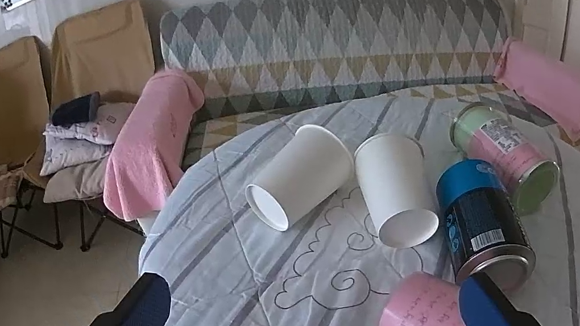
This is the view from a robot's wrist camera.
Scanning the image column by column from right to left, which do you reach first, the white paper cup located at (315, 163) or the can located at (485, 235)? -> the can
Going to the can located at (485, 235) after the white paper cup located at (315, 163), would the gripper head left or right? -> right
